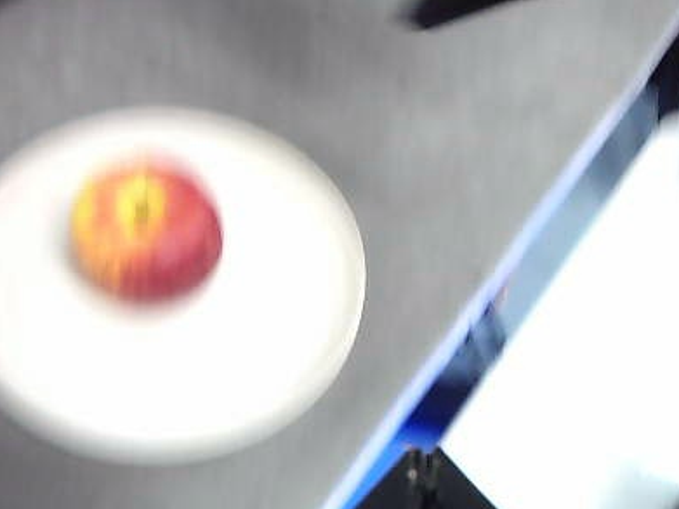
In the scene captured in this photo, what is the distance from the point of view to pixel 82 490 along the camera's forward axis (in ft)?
1.21

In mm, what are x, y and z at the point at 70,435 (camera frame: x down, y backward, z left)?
(85, -380, 125)

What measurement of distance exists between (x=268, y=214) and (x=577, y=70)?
0.924ft

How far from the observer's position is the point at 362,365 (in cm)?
42.7

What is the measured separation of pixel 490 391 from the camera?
1.431 feet

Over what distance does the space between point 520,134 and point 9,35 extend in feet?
1.10

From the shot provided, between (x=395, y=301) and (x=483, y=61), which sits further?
(x=483, y=61)

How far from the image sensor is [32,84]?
51.4 centimetres

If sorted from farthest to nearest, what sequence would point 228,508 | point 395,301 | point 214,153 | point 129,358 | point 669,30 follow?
point 669,30 → point 214,153 → point 395,301 → point 129,358 → point 228,508

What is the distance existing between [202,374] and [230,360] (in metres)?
0.02

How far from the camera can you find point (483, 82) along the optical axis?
57.5 centimetres

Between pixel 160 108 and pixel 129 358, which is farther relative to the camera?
pixel 160 108

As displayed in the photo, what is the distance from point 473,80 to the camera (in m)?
0.57

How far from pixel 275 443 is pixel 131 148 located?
20.1cm

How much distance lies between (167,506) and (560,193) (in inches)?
12.57

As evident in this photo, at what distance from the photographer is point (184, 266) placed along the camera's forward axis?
427 millimetres

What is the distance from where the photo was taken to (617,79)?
599 mm

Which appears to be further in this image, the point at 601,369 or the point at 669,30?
the point at 669,30

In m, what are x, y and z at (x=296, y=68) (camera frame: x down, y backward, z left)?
(-0.126, -0.554, 0.028)

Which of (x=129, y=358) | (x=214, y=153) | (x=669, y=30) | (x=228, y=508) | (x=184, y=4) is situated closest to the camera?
(x=228, y=508)

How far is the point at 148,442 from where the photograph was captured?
0.38 m

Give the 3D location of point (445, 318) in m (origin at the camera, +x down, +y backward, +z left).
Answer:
(0.037, -0.451, -0.061)

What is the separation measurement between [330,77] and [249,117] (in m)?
0.07
